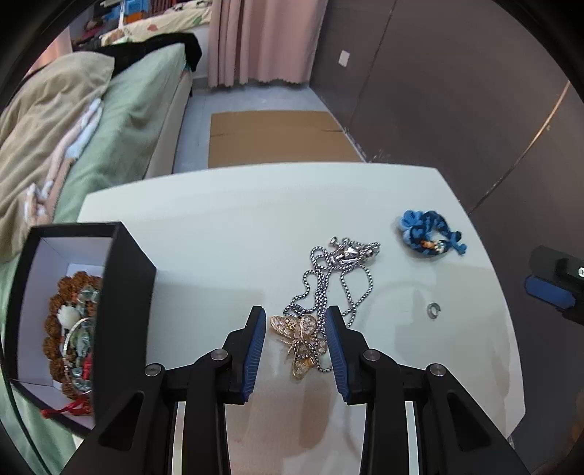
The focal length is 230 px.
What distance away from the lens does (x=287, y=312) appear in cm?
14.8

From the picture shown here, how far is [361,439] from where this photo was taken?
0.358 ft

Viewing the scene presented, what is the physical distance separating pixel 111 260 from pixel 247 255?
96 millimetres

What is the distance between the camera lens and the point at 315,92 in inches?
49.93

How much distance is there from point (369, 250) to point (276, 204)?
0.09 meters

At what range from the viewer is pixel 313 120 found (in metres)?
1.08

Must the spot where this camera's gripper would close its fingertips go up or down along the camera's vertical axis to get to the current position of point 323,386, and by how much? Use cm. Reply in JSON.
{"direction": "down", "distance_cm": 5.0}

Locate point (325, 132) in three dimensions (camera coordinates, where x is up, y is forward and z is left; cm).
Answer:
(62.9, 103.3, -16.5)

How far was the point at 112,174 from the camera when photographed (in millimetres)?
243

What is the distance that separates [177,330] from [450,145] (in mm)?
769

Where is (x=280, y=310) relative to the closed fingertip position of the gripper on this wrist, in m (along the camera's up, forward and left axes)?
(-0.003, 0.017, 0.008)

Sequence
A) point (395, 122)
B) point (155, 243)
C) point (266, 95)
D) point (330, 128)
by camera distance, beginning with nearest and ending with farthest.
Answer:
1. point (155, 243)
2. point (395, 122)
3. point (330, 128)
4. point (266, 95)

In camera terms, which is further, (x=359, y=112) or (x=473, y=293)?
(x=359, y=112)

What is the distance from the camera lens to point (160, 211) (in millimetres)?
168

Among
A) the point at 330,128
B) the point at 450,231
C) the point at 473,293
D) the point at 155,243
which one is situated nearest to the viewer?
the point at 155,243

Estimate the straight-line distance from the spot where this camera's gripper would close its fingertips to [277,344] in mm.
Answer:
26

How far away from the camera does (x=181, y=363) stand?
0.391 feet

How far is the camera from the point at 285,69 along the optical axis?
3.706ft

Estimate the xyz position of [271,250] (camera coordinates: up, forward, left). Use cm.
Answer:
(0.3, 16.8, 1.6)

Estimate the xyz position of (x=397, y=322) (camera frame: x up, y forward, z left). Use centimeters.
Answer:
(-5.2, 15.4, -8.0)

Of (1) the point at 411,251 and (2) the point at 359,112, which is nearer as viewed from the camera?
(1) the point at 411,251

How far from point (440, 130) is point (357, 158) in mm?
472

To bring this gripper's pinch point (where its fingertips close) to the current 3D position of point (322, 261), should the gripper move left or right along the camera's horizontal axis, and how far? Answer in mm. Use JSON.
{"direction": "right", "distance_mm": 22}

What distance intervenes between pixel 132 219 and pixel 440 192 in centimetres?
34.1

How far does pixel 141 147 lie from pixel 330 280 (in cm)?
47.2

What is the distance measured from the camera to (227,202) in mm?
182

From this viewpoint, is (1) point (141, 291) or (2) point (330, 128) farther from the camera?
(2) point (330, 128)
